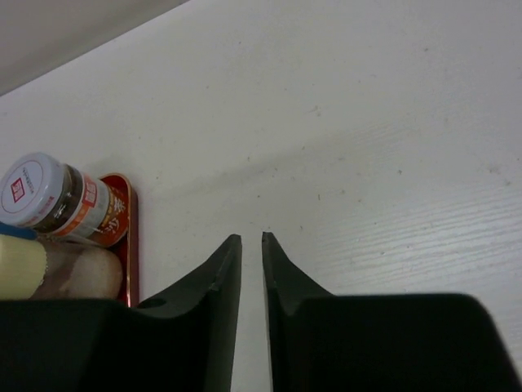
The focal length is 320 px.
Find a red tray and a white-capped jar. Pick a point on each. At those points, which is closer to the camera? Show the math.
Red tray: pixel (126, 249), depth ≈ 30.9 cm
White-capped jar: pixel (47, 196), depth ≈ 23.7 cm
Depths: 23.7 < 30.9
Closer to the camera: white-capped jar
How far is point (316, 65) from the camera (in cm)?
30.8
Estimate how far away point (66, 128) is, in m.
0.422
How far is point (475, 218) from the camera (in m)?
0.216
